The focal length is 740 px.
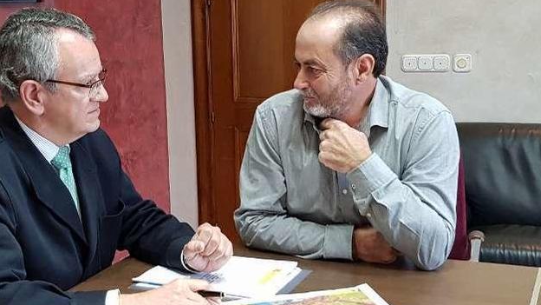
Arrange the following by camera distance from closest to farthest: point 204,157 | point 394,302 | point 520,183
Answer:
point 394,302, point 520,183, point 204,157

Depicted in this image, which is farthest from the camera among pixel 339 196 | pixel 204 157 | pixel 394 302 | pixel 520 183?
pixel 204 157

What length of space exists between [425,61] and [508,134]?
20.8 inches

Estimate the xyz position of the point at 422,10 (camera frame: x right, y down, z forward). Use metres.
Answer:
(0.73, -0.68, 3.58)

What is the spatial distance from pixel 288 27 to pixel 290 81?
0.90ft

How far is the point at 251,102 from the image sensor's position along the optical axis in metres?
3.92

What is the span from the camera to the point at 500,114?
3567 mm

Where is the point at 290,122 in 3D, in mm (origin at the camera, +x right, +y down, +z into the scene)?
(51, -77, 1922)

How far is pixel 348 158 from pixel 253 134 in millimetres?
372

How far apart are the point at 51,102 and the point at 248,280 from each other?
1.83 feet

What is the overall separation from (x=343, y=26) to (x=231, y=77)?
2.14m

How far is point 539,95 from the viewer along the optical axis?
3.50 metres

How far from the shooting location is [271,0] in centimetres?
377

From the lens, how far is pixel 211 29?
394cm

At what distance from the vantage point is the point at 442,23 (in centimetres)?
357

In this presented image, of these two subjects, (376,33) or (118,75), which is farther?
(118,75)

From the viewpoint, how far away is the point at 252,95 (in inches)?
154

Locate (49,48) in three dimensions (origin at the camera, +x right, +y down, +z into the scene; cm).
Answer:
(-46, -22, 151)

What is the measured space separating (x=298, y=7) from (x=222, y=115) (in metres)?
0.72

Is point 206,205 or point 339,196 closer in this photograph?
point 339,196

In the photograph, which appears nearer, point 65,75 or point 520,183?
point 65,75

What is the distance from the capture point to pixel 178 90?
4.04 m

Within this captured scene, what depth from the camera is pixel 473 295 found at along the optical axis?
1.45 m
